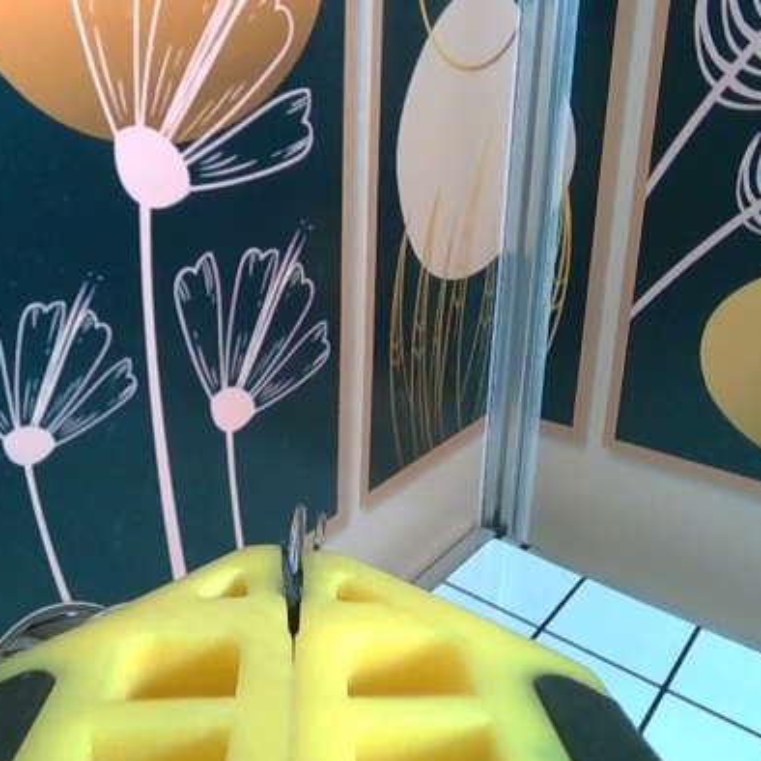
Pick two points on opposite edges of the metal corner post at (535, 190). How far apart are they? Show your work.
Physical size: about 5.0 cm
Edge pixels: (506, 188), (560, 193)
Apparent size = sqrt((560 - 506)^2 + (193 - 188)^2) = 54 px
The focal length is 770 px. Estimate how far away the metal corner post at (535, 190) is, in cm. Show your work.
Depth = focal length * physical size / apparent size = 770 * 5.0 / 54 = 71.3 cm
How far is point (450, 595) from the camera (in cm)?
69.8
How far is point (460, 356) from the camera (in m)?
0.74
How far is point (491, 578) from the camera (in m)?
0.72
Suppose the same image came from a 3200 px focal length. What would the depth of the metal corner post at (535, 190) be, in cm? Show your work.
Depth = focal length * physical size / apparent size = 3200 * 5.0 / 54 = 296.3 cm
